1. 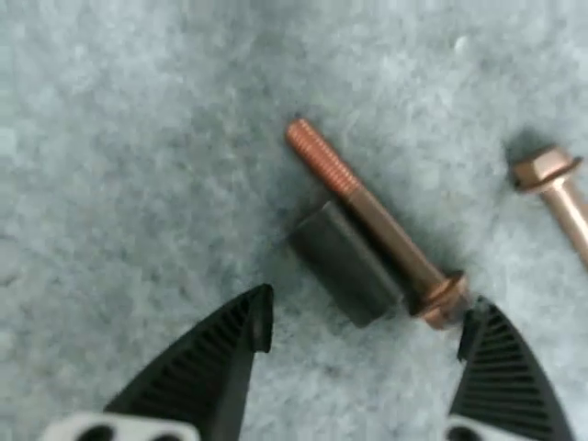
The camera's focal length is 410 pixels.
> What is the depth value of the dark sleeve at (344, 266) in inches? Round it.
4 inches
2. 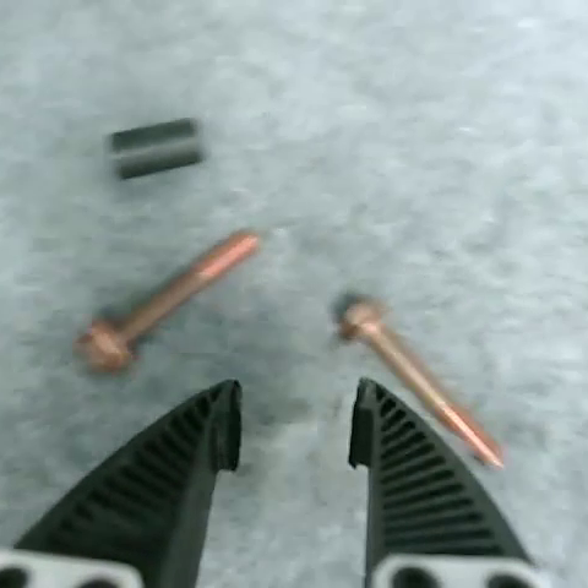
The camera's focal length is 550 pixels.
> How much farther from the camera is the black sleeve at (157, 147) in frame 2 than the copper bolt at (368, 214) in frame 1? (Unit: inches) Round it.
3 inches
